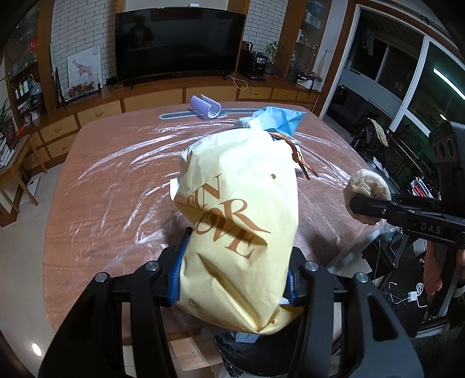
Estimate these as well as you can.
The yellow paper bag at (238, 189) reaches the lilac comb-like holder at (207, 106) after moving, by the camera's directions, 0.053 m left, 0.176 m up and 0.263 m forward.
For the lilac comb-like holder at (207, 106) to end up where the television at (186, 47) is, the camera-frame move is 0.369 m left, 1.169 m up and 0.902 m forward.
